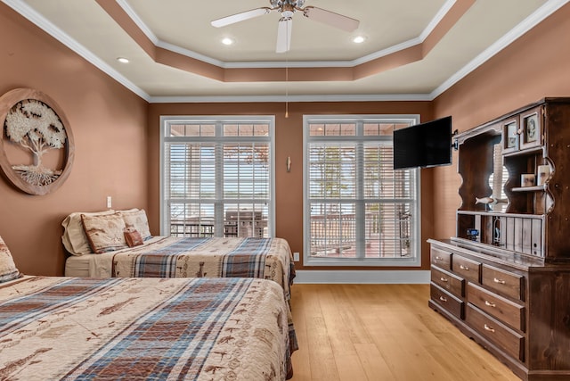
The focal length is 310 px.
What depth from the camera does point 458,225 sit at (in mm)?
3363

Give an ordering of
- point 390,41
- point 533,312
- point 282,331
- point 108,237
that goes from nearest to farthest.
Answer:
point 282,331 → point 533,312 → point 108,237 → point 390,41

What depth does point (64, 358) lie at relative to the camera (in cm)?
100

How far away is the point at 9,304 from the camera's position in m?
1.55

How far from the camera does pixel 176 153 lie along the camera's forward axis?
475 centimetres

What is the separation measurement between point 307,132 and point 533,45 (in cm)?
274

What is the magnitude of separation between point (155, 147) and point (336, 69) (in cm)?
289

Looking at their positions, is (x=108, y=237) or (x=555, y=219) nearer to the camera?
(x=555, y=219)

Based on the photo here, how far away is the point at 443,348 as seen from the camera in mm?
2617

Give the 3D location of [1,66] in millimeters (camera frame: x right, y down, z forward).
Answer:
(-2085, -910, 2266)

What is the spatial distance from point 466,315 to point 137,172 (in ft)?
14.0

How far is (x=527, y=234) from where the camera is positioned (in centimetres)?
260

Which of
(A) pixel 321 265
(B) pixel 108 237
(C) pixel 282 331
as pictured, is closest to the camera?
(C) pixel 282 331

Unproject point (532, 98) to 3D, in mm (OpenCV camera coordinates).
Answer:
(2097, -778, 2615)

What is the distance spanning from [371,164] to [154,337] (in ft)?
13.4

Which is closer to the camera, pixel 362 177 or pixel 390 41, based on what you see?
pixel 390 41

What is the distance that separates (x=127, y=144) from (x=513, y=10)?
4.33m

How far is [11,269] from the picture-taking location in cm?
201

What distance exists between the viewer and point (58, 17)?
2.61 meters

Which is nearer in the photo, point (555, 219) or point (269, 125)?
point (555, 219)

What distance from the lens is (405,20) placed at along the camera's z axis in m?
3.12

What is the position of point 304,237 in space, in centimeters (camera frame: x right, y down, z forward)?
(29, 71, 463)

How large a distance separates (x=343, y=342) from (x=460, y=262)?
4.43ft
